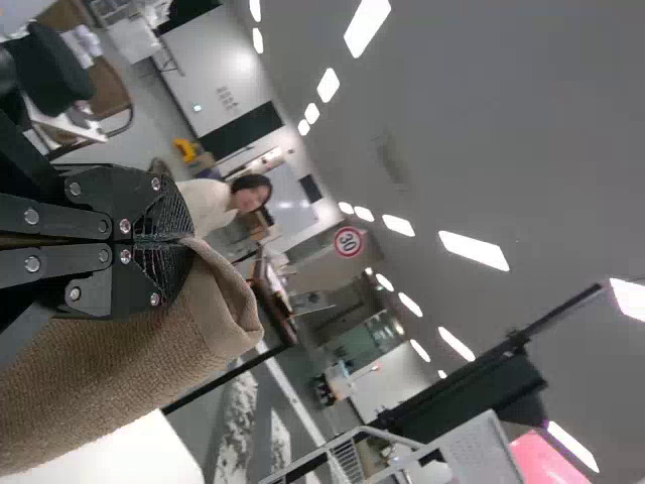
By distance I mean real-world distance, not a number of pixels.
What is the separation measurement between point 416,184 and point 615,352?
2.441 m

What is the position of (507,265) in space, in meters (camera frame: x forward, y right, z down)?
(3.500, 1.595, 0.231)

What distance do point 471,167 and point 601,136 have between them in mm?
1313

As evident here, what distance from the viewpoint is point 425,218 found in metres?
4.770

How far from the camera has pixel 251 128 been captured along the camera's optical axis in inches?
281.20

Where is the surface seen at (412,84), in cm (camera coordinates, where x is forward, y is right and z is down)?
(340.7, 73.6, -134.2)

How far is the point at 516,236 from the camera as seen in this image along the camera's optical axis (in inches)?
123.21

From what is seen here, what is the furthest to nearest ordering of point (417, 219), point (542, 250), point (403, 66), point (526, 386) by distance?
point (417, 219), point (403, 66), point (542, 250), point (526, 386)

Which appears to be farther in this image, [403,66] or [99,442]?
[403,66]

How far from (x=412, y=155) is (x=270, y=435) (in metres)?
3.177

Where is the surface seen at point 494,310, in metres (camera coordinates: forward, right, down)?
(4.289, 1.812, 0.766)

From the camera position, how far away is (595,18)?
5.439ft

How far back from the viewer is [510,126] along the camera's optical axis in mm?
2527

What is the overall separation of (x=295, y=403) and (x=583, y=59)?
17.159 ft

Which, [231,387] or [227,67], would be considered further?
[227,67]

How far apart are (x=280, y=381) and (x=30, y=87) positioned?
16.609ft

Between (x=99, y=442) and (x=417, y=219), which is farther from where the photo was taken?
(x=417, y=219)

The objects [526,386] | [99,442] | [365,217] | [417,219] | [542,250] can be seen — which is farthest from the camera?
[365,217]

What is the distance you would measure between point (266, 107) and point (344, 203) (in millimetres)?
2210

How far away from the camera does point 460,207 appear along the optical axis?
376.7 cm

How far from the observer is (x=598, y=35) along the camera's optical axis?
1.682m

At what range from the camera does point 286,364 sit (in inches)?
256.67

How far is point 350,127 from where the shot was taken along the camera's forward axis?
18.276 ft
